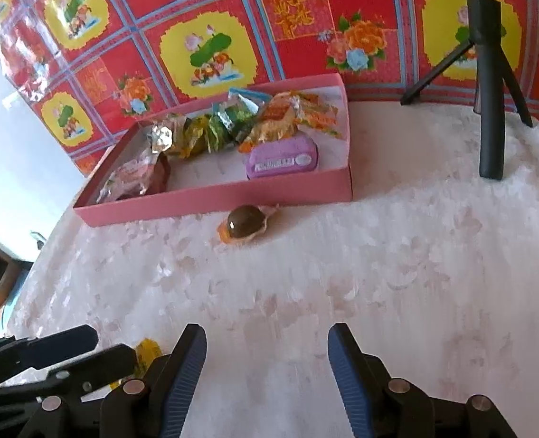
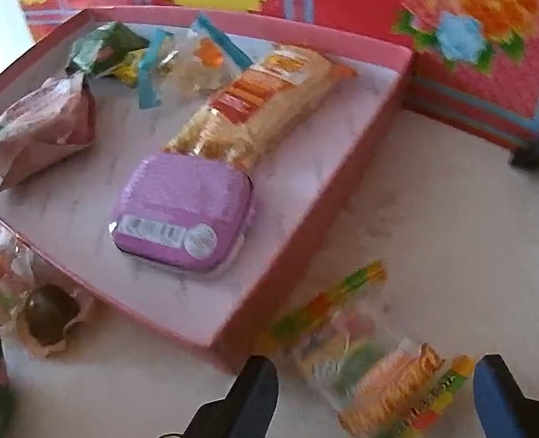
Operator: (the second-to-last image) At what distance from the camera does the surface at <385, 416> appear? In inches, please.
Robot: 2.4 inches
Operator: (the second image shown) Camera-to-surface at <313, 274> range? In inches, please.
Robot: 6.3 inches
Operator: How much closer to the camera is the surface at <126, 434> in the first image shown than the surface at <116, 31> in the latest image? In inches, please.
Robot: 8.1 inches
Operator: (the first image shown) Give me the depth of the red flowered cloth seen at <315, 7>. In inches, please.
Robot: 9.2 inches
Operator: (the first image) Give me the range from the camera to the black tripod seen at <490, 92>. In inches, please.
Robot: 6.6 inches
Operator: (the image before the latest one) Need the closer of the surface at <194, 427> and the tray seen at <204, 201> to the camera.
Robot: the surface at <194, 427>
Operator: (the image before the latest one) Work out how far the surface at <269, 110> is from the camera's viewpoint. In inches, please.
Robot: 11.1 inches
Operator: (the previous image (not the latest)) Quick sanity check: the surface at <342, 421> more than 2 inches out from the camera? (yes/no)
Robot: yes
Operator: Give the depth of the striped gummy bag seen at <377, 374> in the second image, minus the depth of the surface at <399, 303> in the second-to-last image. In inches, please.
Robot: -1.4 inches
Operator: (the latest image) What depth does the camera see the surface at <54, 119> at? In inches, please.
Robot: 7.9 inches
